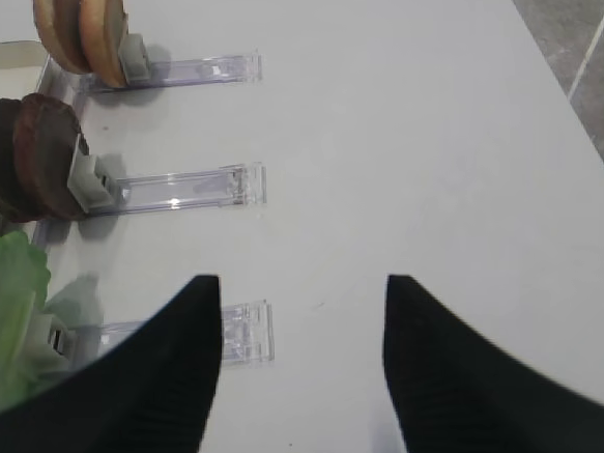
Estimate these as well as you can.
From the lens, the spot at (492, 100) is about 17.8 inches away.
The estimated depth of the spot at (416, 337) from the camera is 3.9 inches.
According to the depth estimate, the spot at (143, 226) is 14.8 inches from the camera.
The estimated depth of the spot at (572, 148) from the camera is 16.4 inches.
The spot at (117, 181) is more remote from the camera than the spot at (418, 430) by 11.8 inches.
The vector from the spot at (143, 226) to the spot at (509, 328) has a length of 10.3 inches.
